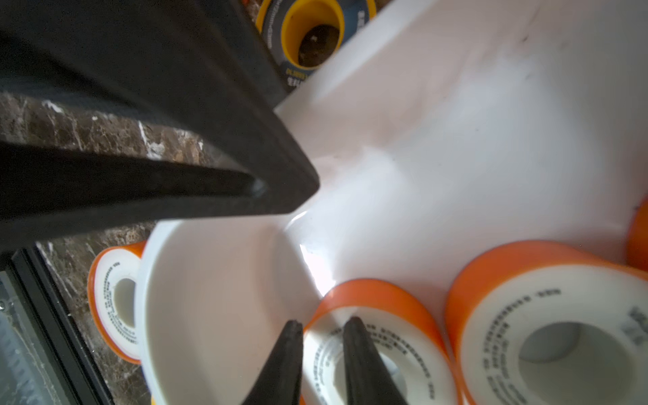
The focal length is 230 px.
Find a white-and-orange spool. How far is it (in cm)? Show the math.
Location: (115, 265)
Endpoints: (112, 350), (117, 246)
Size in pixels = sqrt((117 - 112)**2 + (350 - 246)**2) = 104 px
Actual size ~ 6.8 cm
Depth = focal length * actual size / size in pixels = 230 * 6.8 / 104 = 15.0 cm
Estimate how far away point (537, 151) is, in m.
0.092
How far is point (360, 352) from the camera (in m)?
0.073
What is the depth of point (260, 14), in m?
0.104
